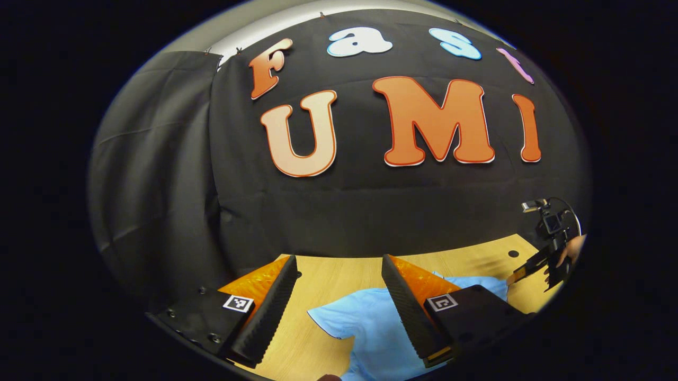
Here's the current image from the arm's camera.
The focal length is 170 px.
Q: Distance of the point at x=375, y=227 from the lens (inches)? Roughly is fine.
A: About 22 inches.
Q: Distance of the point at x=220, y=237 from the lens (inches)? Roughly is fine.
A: About 24 inches.
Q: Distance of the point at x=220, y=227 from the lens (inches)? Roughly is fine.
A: About 25 inches.
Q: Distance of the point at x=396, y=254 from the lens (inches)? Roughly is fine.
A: About 23 inches.
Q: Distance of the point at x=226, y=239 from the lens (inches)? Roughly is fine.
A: About 26 inches.
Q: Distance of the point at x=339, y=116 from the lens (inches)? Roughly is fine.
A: About 19 inches.
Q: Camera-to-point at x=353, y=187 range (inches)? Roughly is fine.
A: About 21 inches.
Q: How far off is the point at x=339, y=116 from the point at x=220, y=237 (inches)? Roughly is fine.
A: About 30 inches.
